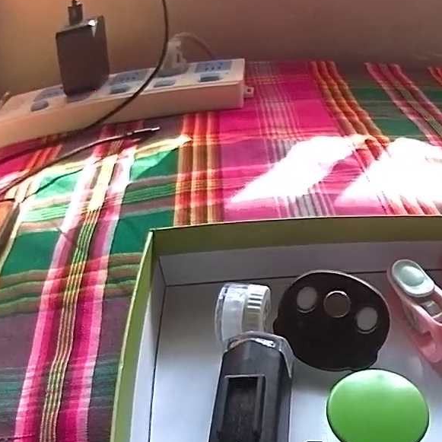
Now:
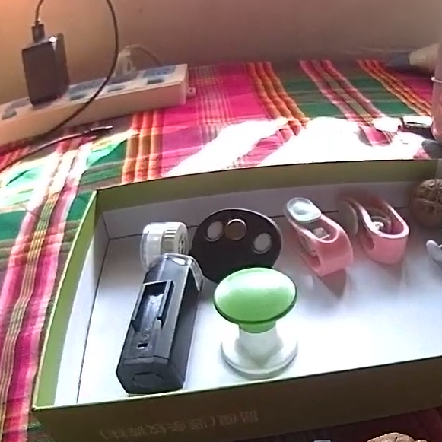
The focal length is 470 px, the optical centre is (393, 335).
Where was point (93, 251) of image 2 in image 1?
[150, 309]
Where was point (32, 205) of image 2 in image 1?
[66, 224]
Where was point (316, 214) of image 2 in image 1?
[430, 287]
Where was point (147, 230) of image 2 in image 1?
[224, 294]
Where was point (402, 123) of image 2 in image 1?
out of view
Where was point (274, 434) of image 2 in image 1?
out of view
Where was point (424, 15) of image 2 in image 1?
out of view
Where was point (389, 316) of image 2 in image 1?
out of view
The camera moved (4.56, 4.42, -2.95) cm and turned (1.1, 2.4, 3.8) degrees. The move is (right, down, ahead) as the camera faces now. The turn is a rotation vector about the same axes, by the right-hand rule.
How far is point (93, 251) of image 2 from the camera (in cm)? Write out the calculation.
In image 1: (150, 309)
Lens distortion: too large to triangulate
Depth ≈ 20.7 cm
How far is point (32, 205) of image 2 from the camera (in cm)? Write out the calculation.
In image 1: (66, 224)
Lens distortion: too large to triangulate
Depth ≈ 25.5 cm
